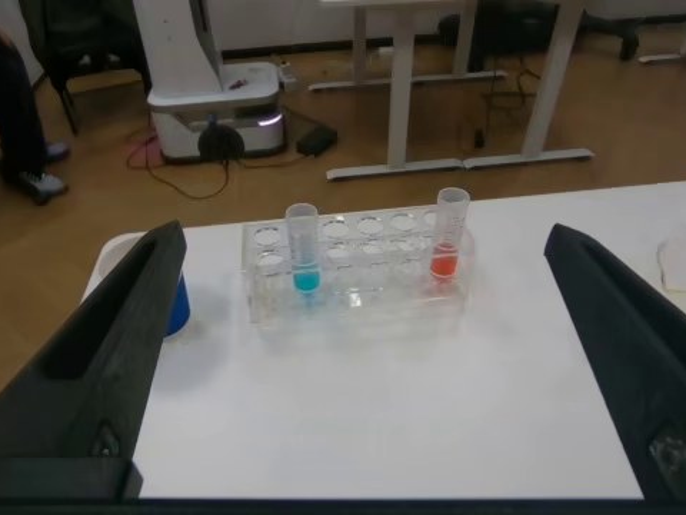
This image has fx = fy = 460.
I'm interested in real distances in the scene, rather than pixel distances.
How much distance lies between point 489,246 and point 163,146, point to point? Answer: 183.7 centimeters
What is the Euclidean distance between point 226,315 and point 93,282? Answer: 17.2 centimeters
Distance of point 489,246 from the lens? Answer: 57.1 centimeters
